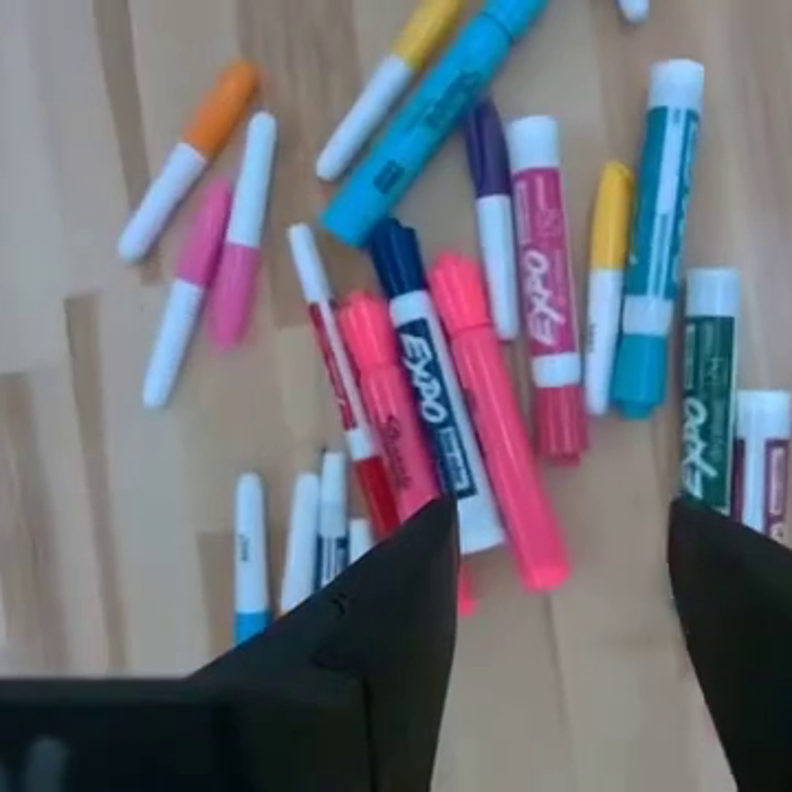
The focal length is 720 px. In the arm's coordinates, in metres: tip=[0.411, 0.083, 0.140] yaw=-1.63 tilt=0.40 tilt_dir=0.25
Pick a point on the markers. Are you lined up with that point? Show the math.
Markers: pixel (482, 331)
Where the gripper would land: (577, 462)
Error right in the image ≈ -0.033 m
Error up in the image ≈ 0.045 m
Image right, in the arm's axes = (cos(yaw), sin(yaw)) = (cos(-1.63), sin(-1.63)) = (-0.059, -0.998)
Image up, in the arm's axes = (-sin(yaw), cos(yaw)) = (0.998, -0.059)
Move = error right × image right + error up × image up = -0.033 × (-0.059, -0.998) + 0.045 × (0.998, -0.059) = (0.047, 0.030) m
Goal = tip + move = (0.411, 0.083) + (0.047, 0.030) = (0.458, 0.113) m
Length of the move = √(0.047² + 0.030²) = 0.056 m
Lined up (within 0.02 m)? 0.056 ≥ 0.02, so no
